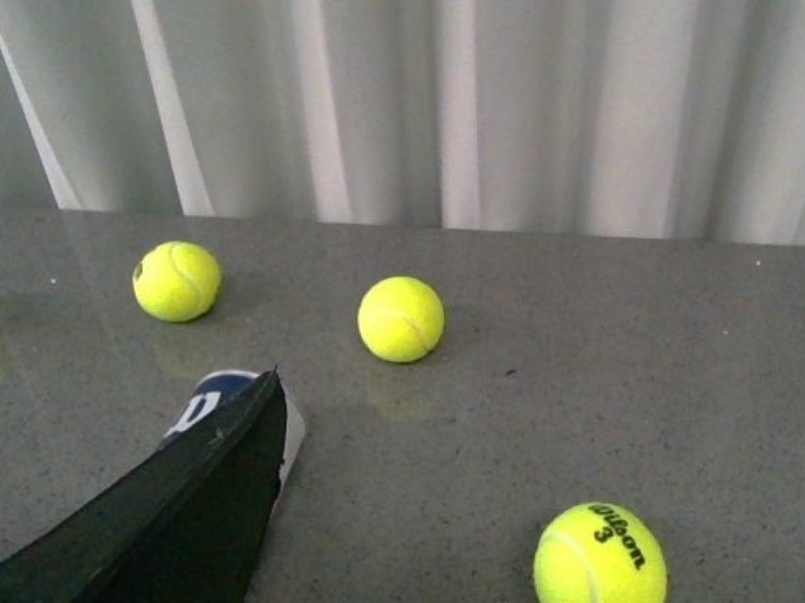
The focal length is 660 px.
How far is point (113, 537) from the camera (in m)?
0.066
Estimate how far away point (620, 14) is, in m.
0.618
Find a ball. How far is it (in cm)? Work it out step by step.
Location: (600, 574)
Endpoints: (534, 569), (665, 569)
Size in pixels = 665 - 534 = 131 px
Real size ≈ 6.6 cm
Depth = focal length * real size / size in pixels = 660 * 6.6 / 131 = 33.3 cm
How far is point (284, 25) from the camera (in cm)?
65.2
